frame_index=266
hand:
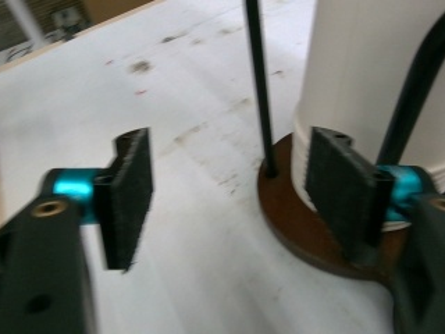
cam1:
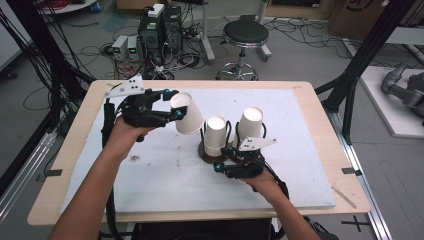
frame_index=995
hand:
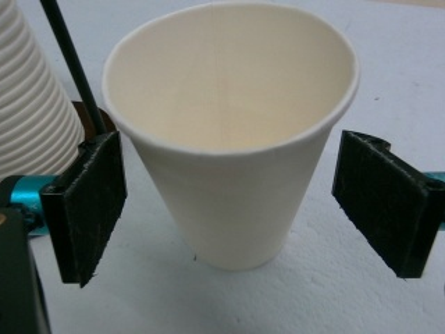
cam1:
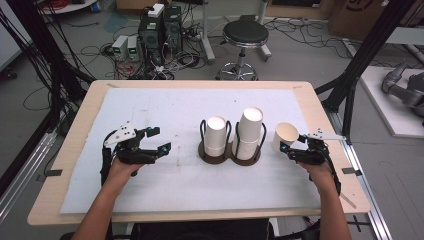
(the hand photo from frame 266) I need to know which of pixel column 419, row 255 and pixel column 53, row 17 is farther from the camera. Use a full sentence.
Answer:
Of pixel column 419, row 255 and pixel column 53, row 17, the one with the larger depth is pixel column 53, row 17.
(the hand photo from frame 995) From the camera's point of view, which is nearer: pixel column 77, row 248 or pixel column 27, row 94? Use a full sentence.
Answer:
Between pixel column 27, row 94 and pixel column 77, row 248, the nearer to the camera turns out to be pixel column 77, row 248.
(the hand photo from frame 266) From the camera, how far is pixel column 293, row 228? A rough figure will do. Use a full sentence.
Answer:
The picture puts pixel column 293, row 228 at a depth of 6 in.
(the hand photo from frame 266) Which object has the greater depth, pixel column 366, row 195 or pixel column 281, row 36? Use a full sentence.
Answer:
As for pixel column 366, row 195 and pixel column 281, row 36, the farther away is pixel column 281, row 36.
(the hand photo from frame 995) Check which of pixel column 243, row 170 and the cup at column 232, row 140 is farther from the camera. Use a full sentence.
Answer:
Comparing how far pixel column 243, row 170 and the cup at column 232, row 140 are from the camera, the farther is the cup at column 232, row 140.
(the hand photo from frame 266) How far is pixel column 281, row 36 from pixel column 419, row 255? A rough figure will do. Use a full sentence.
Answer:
The estimated distance from pixel column 419, row 255 to pixel column 281, row 36 is 12 in.
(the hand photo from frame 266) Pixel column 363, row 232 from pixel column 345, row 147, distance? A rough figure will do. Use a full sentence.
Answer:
Measured point to point, pixel column 363, row 232 and pixel column 345, row 147 are 1 in apart.
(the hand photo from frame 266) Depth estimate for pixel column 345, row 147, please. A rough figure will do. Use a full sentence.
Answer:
The depth at pixel column 345, row 147 is 3 in.
